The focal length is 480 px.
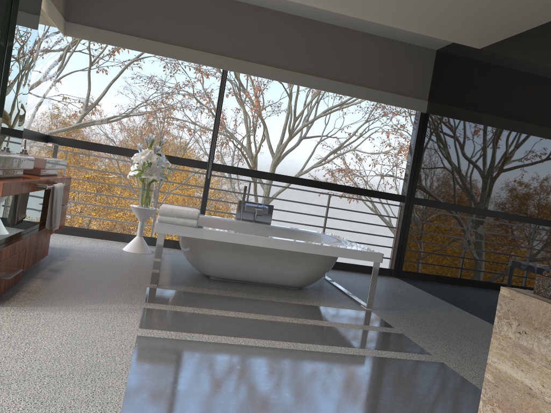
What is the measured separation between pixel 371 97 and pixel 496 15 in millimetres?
1903

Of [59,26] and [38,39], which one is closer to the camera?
[59,26]

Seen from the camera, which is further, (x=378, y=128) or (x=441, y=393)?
(x=378, y=128)

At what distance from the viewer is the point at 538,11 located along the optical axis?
4107mm

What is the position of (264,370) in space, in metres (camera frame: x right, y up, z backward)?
(-0.06, -0.83, -2.44)

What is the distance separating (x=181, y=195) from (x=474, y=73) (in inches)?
216

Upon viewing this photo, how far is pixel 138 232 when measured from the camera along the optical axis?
16.8 ft

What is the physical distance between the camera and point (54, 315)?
2740 mm

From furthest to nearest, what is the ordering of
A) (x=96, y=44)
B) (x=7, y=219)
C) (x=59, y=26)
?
(x=96, y=44) > (x=59, y=26) > (x=7, y=219)

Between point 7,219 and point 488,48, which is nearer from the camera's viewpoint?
point 7,219

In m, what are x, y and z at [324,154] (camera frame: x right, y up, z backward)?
(0.79, 0.85, -7.80)

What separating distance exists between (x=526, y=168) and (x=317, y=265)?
2.07m

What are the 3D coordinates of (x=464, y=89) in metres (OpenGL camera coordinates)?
(2.14, 1.33, -5.42)

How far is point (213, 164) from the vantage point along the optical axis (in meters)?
5.70

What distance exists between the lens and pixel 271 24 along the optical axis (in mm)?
5690

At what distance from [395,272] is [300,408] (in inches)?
175

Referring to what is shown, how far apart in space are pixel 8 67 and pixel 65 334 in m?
2.36

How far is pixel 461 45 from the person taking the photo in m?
5.62

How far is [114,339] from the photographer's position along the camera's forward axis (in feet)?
8.30

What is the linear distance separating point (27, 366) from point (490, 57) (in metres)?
5.01

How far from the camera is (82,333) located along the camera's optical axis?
99.9 inches

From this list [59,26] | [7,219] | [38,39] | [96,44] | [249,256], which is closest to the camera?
[7,219]

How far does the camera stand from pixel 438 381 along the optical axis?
8.87 ft
